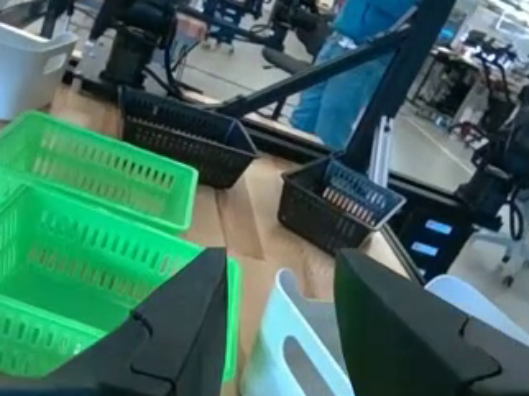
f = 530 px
**Question:** Please report the left/right offset of the green basket at pixel [46, 153] from the gripper. No need to be exact. Write numbers in words.
**Answer:** Eighteen centimetres left.

**Question:** How far forward of the tool tip is the green basket at pixel [46, 153], along the tool axis? No need to be exact. Write numbers in words.
**Answer:** Thirty-four centimetres.

